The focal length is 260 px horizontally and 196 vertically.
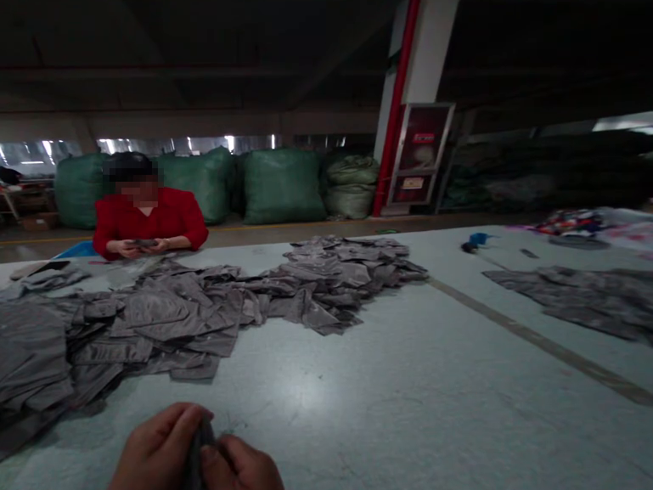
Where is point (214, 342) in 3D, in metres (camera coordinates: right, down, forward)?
(-0.231, 0.273, 0.506)

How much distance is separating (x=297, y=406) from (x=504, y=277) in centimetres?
88.9

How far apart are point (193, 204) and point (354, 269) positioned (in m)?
0.809

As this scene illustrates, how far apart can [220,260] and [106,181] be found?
0.627 metres

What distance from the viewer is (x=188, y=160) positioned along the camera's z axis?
361.8 centimetres

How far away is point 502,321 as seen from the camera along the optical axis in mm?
753

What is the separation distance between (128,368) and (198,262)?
0.608 meters

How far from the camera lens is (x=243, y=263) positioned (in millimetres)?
980

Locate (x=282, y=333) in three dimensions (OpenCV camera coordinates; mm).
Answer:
(-99, 267, 586)

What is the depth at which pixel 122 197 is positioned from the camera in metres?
0.893

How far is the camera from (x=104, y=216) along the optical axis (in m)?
0.892

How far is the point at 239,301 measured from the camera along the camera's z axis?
611mm

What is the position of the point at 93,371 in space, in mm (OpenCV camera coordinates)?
(-385, 287, 352)

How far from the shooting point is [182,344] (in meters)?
0.471

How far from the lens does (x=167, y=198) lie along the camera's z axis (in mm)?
1020

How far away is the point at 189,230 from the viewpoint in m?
1.067
